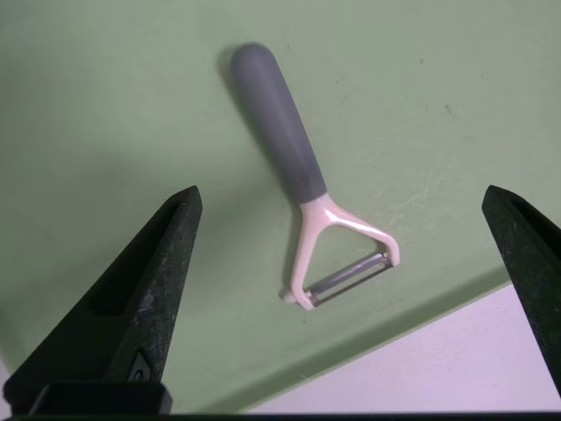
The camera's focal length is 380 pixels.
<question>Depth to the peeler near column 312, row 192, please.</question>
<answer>7.9 inches</answer>
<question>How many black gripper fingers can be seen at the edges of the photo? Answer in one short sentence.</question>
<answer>There are two black gripper fingers.</answer>
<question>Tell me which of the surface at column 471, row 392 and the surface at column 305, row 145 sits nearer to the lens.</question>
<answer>the surface at column 305, row 145</answer>
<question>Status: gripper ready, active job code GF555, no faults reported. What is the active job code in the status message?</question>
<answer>GF555</answer>
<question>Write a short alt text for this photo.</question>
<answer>Pink and grey peeler on a green surface</answer>
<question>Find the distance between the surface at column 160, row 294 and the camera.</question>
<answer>3.5 inches</answer>
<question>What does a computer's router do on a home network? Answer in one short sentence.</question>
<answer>A router passes data between the devices at home and the internet.</answer>
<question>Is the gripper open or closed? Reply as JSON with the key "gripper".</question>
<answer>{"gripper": "open"}</answer>
